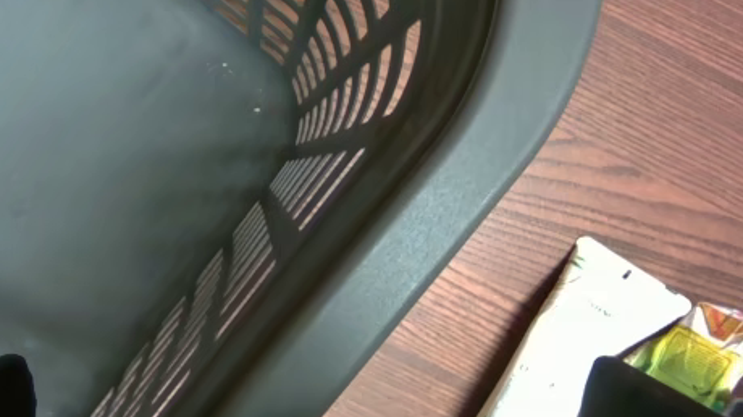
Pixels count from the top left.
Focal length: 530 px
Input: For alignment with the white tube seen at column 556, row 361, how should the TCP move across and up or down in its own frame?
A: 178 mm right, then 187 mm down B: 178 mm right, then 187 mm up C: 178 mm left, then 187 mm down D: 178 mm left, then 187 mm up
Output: A
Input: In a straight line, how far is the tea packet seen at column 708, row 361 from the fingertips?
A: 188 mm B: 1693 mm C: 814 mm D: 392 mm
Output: D
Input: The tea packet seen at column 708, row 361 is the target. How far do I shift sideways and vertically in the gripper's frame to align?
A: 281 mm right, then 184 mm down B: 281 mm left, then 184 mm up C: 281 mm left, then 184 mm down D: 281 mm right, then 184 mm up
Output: A
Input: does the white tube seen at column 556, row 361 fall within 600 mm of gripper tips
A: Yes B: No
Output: A
